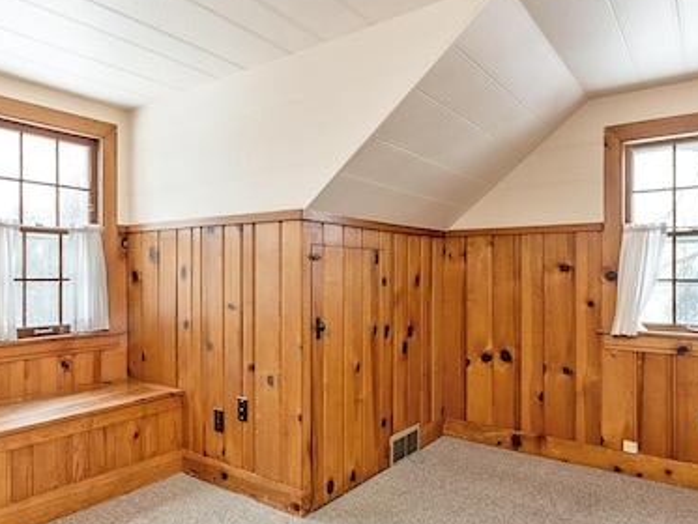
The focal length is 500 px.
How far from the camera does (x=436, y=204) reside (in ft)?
11.2

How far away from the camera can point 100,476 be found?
2.49 meters

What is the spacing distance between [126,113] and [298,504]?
8.92 ft

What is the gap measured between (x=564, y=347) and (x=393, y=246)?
1.31m

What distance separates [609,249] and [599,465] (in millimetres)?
1343

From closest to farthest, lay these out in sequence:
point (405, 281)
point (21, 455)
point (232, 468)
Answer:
point (21, 455) → point (232, 468) → point (405, 281)

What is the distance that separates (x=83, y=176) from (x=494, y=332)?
297 cm

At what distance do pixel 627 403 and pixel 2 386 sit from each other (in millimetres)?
3665

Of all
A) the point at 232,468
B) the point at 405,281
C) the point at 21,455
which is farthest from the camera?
the point at 405,281

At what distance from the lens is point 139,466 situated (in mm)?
2687

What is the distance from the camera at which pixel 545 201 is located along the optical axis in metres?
3.48

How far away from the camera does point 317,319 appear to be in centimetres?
256

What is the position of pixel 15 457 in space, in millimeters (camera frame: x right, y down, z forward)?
(-1564, 919, 2174)

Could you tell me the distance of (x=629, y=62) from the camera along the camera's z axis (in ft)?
9.35

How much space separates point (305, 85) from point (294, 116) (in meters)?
0.16

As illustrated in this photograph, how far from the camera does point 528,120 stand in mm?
3108

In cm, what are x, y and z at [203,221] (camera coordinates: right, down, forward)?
(-87, -22, 294)

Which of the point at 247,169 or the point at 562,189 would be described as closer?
the point at 247,169

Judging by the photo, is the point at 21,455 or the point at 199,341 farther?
the point at 199,341

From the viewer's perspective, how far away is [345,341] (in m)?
2.76

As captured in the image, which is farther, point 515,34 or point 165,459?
point 165,459

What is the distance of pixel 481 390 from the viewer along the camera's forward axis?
3.61 meters

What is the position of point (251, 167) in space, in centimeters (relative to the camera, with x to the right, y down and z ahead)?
(-54, -50, 275)
